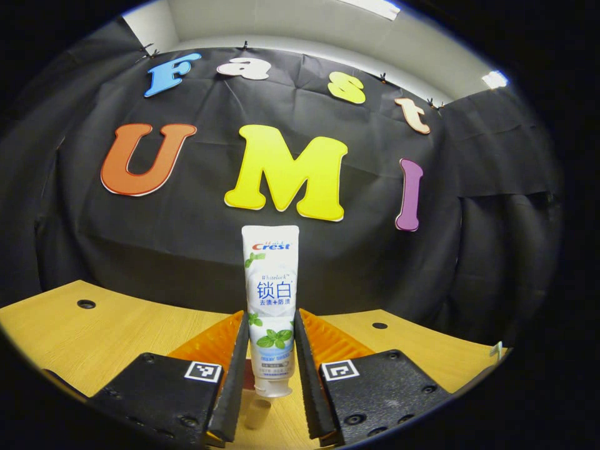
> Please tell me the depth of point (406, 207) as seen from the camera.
Estimated at 65 cm.
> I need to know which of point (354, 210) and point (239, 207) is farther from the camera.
Point (354, 210) is farther.
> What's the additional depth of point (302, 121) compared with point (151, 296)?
It's 16 cm deeper.
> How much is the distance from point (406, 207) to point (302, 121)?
About 49 cm, straight-line.
